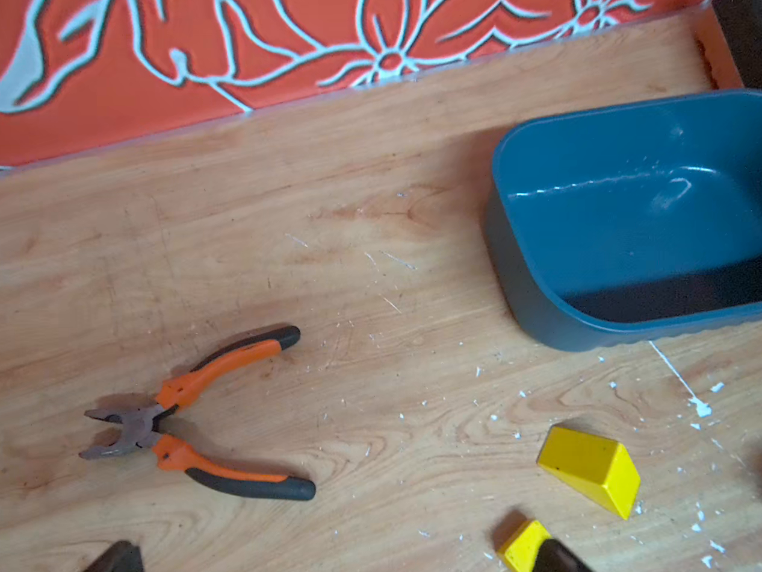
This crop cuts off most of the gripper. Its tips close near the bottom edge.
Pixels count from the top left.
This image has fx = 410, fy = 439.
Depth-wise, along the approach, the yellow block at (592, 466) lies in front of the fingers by 120 mm.
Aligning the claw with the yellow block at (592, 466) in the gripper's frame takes 155 mm to the right and 89 mm down.
